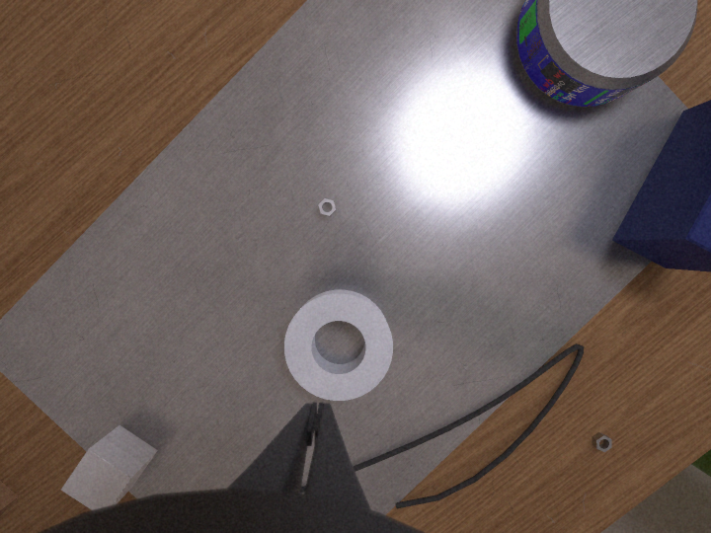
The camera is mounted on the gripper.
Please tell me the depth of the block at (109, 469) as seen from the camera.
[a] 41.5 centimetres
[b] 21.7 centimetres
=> b
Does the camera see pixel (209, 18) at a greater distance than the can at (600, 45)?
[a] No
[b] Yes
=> b
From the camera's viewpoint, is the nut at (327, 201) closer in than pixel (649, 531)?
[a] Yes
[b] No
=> a
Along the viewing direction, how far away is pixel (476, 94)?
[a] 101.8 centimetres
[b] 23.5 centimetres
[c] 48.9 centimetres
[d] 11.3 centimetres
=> b
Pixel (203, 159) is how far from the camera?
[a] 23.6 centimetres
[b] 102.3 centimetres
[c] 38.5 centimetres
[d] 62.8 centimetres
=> a
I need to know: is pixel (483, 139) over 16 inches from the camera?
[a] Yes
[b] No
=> b
